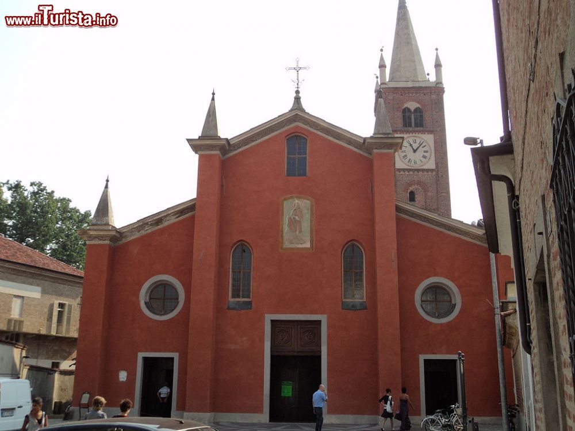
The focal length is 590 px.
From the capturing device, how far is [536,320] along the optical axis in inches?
242

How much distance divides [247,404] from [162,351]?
3517 mm

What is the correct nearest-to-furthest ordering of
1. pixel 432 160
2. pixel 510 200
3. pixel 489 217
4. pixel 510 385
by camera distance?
pixel 510 200 < pixel 489 217 < pixel 510 385 < pixel 432 160

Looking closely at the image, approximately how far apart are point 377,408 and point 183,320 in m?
7.33

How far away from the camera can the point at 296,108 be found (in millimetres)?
23344

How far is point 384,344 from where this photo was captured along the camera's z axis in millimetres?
19641

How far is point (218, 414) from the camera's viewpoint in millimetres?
20016

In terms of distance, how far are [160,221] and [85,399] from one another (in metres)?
6.67

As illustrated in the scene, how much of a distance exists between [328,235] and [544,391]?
1585 cm

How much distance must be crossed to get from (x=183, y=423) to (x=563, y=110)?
209 inches

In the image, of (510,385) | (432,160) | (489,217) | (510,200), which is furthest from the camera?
(432,160)

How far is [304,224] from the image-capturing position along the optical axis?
21578mm

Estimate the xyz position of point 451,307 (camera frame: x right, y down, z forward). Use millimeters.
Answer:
(5741, 3219, 20625)

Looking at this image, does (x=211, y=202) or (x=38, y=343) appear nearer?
(x=211, y=202)

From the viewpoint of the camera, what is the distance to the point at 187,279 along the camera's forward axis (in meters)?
21.3

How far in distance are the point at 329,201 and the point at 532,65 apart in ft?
56.2

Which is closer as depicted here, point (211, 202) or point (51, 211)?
point (211, 202)

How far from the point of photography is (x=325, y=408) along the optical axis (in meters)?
19.9

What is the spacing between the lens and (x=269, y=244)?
70.4ft

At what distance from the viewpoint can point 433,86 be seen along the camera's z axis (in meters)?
45.4

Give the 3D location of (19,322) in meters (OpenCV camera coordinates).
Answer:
(-12.52, 4.99, 27.48)

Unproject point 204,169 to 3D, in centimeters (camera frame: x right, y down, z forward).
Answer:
(-309, -171, 2202)

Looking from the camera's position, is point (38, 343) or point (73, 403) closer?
point (73, 403)
